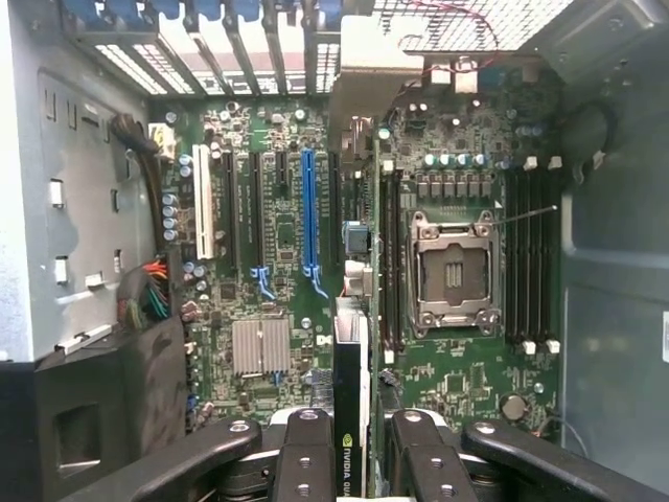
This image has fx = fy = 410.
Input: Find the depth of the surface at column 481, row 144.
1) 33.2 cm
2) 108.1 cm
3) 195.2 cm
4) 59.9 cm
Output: 1
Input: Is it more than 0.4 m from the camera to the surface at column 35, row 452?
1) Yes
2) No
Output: 2
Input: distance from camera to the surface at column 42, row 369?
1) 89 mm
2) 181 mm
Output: 2
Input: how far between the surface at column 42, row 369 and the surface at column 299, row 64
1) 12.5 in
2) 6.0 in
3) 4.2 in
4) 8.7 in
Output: 4
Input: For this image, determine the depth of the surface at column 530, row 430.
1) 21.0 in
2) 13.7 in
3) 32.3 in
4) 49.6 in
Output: 2
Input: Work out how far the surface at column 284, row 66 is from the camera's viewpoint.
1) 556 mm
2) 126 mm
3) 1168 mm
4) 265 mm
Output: 4
